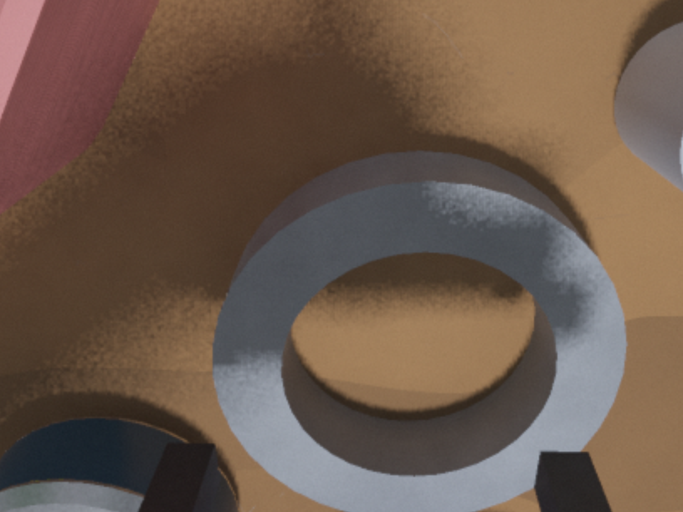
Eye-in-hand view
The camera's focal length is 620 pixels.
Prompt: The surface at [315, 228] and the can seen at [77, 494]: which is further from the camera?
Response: The can seen at [77, 494] is further away.

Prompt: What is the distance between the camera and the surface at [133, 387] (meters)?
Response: Close to 0.205 m.

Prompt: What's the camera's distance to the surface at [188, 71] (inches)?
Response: Somewhere near 6.2 in.

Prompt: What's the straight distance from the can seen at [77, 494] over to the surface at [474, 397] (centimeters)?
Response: 12.3 cm or so.

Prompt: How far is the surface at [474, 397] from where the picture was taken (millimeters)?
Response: 204 mm, roughly.

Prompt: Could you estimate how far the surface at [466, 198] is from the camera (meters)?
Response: Maybe 0.147 m.

